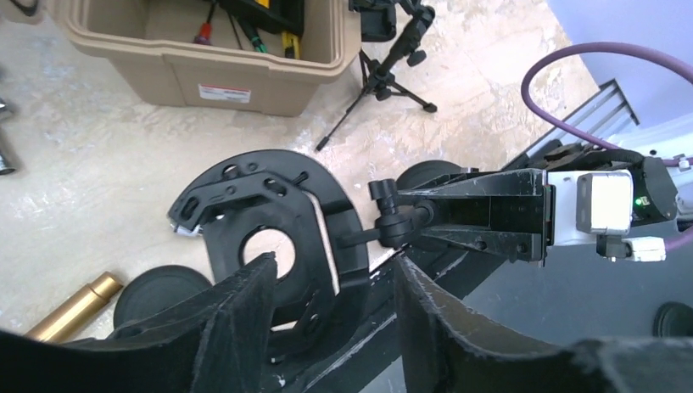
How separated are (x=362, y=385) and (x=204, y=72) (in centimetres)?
41.5

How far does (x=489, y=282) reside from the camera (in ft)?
1.78

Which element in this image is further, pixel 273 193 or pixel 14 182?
pixel 14 182

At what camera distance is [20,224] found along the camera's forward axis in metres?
0.40

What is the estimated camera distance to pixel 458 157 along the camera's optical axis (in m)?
0.57

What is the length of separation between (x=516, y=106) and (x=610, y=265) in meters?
0.32

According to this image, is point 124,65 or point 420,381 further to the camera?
point 124,65

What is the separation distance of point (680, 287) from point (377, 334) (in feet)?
1.96

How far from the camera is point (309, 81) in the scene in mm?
352

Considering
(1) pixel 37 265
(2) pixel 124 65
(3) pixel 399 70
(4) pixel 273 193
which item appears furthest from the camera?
(3) pixel 399 70

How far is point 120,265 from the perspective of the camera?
420 mm

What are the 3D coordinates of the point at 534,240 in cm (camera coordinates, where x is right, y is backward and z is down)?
(14.6, -27.7, 3.4)

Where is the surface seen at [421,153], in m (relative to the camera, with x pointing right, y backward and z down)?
(0.113, -0.550, -0.065)

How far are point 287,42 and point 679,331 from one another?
80.3cm

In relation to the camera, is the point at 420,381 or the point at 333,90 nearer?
the point at 420,381

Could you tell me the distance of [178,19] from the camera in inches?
18.46

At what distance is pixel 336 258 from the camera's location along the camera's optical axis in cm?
17.9

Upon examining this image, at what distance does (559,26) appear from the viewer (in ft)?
2.21

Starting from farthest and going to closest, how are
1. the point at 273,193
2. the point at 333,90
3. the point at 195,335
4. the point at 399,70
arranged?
the point at 399,70 > the point at 333,90 > the point at 273,193 > the point at 195,335

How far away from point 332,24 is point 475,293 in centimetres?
41.2

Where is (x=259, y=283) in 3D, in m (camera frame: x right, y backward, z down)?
(-0.027, -0.113, 0.027)

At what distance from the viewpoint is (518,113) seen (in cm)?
61.5

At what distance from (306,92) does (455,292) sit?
34.4 cm
